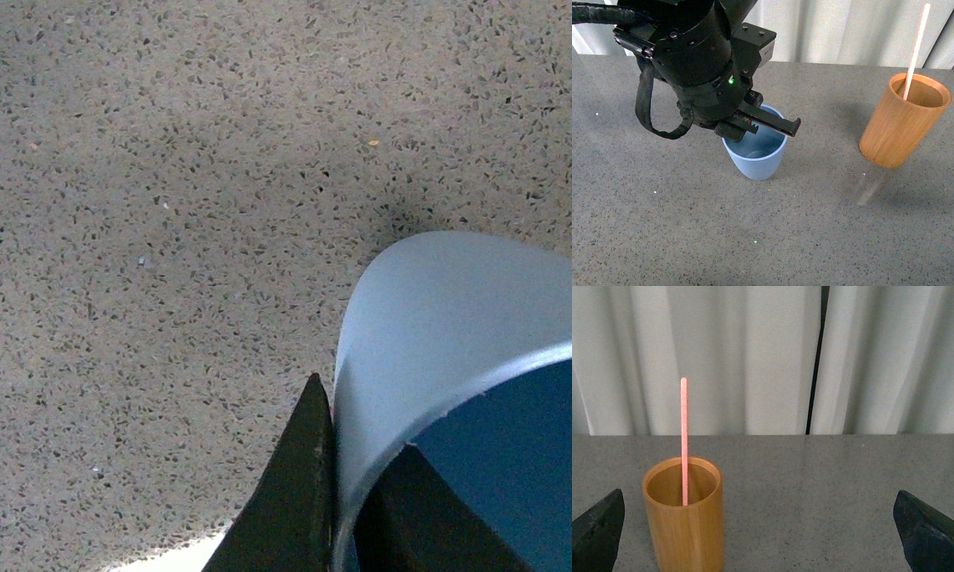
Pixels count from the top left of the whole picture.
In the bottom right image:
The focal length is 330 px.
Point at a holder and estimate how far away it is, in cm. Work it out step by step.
Position in the image: (683, 540)
Edges: (649, 524), (722, 521)
Apparent size = √((722 - 649)² + (524 - 521)²) = 73 px
True size ≈ 7.5 cm
Depth = focal length · true size / apparent size = 330 · 7.5 / 73 = 33.9 cm
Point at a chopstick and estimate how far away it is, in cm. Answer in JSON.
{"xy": [683, 437], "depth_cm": 35.7}
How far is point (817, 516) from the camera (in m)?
0.460
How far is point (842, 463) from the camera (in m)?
0.566
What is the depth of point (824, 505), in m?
0.480
